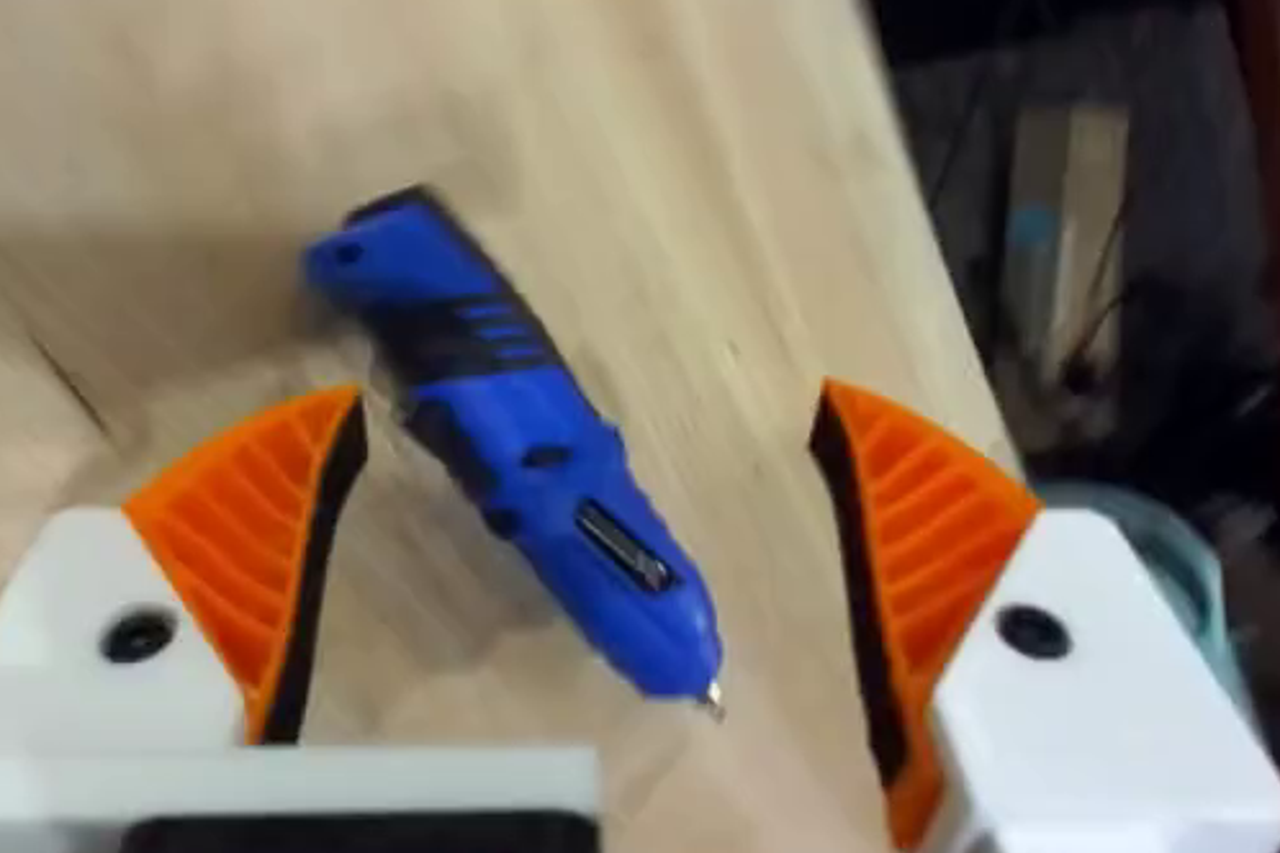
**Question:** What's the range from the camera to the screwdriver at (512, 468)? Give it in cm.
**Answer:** 27.8 cm or so.

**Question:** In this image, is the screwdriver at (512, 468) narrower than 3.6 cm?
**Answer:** No

